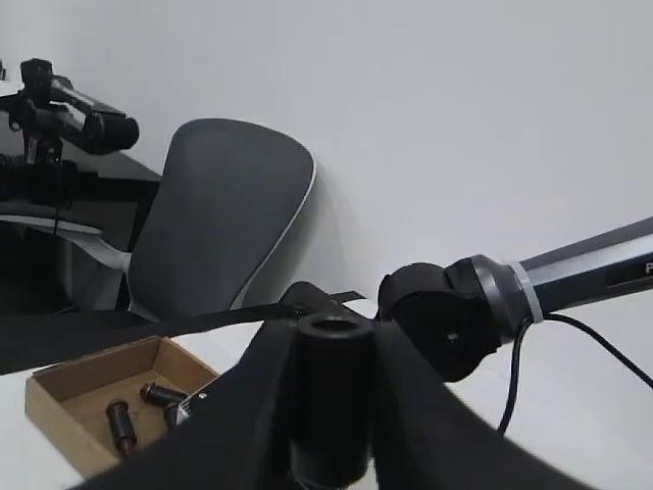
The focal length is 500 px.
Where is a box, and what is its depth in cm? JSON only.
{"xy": [62, 392], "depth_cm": 48.4}
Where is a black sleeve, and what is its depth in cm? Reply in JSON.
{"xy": [328, 373], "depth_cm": 10.7}
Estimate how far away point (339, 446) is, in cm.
10.8
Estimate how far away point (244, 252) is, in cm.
100.6
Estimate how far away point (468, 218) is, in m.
0.821
